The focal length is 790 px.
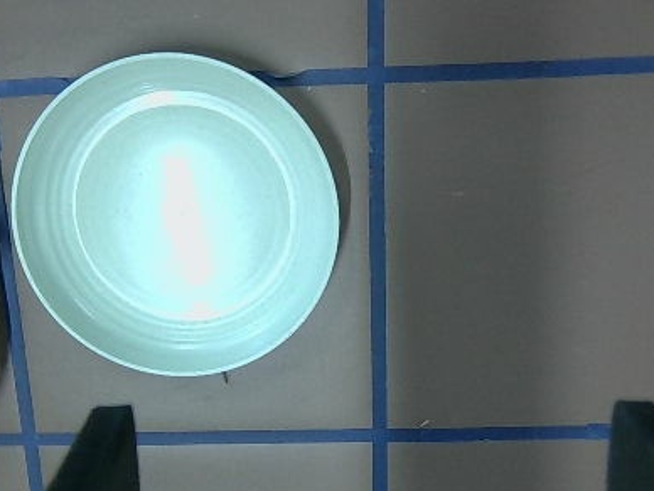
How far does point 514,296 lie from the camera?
500 millimetres

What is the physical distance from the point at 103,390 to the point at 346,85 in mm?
256

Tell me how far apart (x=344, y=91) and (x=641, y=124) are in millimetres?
177

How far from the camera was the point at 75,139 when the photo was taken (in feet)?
1.533

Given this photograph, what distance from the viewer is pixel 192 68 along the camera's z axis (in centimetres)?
44.8

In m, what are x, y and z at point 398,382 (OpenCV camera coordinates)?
(0.047, 0.089, 0.518)

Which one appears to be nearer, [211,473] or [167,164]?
[167,164]

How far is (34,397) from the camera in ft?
1.731

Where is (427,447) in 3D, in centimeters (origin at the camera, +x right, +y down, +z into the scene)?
(6.7, 13.5, 53.1)

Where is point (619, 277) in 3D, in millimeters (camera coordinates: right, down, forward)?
(182, 20, 496)

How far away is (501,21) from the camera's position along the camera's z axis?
0.455 metres

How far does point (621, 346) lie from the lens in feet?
1.667

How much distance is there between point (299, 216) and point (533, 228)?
14.5cm

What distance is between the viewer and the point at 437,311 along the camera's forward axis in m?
0.504

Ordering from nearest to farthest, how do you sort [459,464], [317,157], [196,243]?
1. [317,157]
2. [196,243]
3. [459,464]

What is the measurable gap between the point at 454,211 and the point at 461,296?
0.181 ft

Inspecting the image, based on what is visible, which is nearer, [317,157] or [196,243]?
[317,157]

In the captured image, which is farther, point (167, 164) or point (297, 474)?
point (297, 474)

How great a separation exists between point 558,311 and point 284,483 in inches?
8.52

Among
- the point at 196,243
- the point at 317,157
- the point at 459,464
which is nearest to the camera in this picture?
the point at 317,157

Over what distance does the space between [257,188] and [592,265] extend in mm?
214

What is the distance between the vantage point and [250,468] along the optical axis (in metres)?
0.538

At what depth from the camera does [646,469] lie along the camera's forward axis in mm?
130
